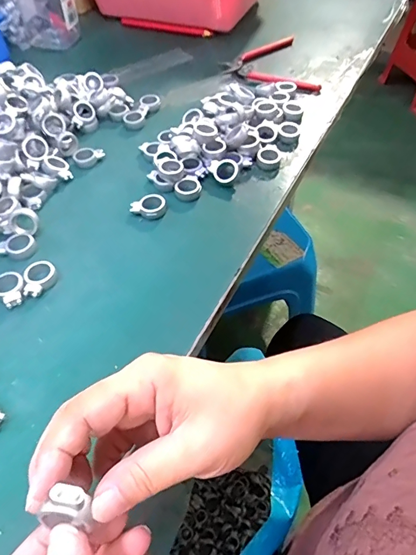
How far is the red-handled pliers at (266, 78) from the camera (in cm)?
55.2
